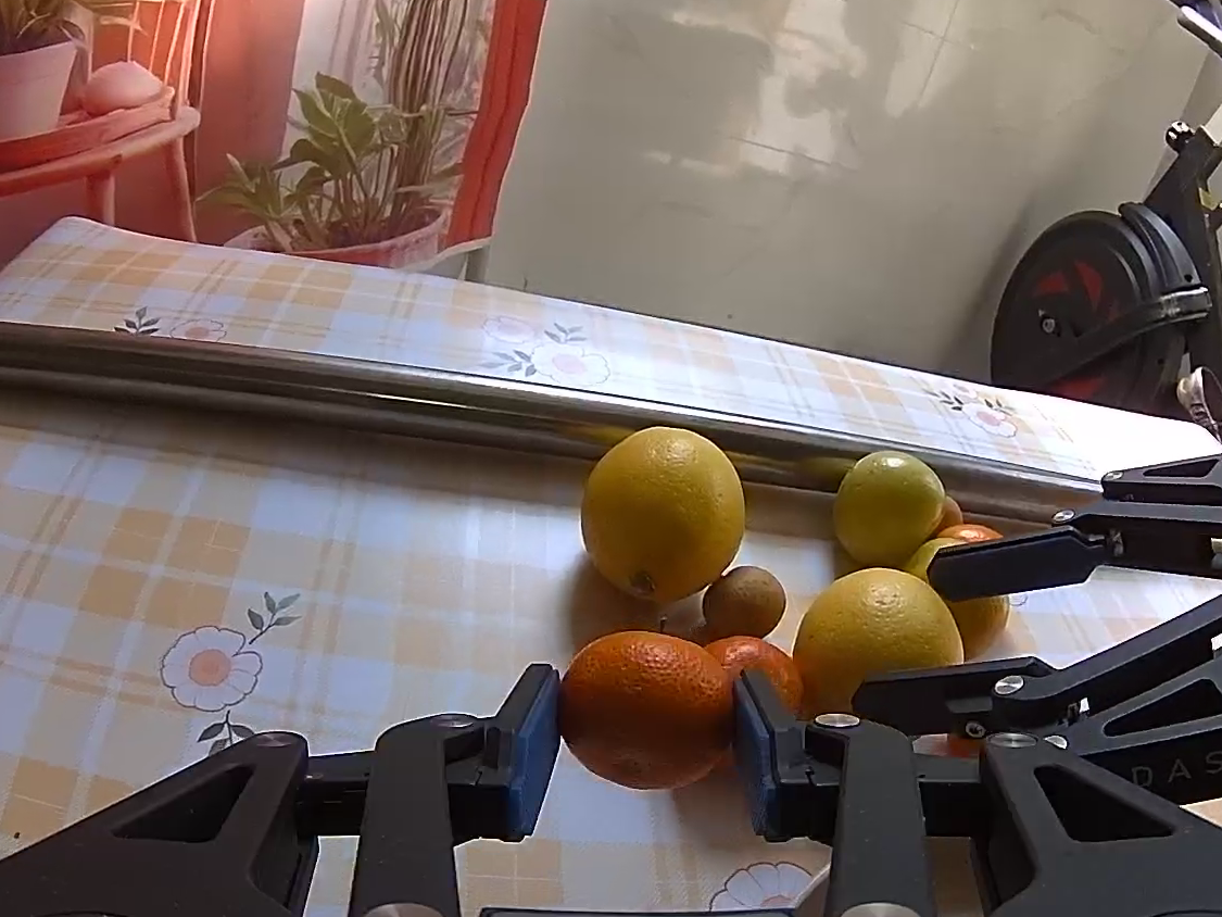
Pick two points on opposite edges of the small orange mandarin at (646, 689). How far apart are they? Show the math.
True span ≈ 3.0 cm
Endpoints: (643, 789), (648, 632)
Span in pixels = √((648 - 643)² + (789 - 632)²) = 157 px
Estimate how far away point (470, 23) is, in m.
0.89
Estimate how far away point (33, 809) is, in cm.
15.9
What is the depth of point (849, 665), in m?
0.23
